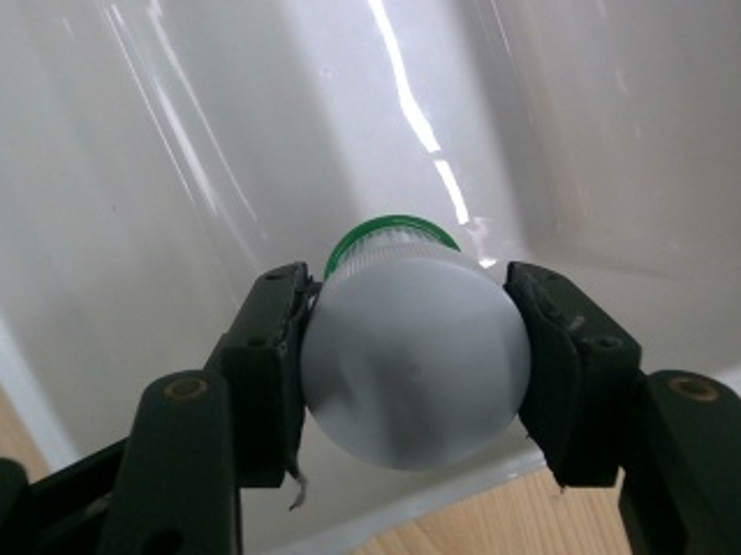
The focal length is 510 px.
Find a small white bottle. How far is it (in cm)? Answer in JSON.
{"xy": [413, 354], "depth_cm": 8.5}
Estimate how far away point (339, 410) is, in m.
0.088
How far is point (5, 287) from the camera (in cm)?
10.7
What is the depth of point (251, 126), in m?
0.212
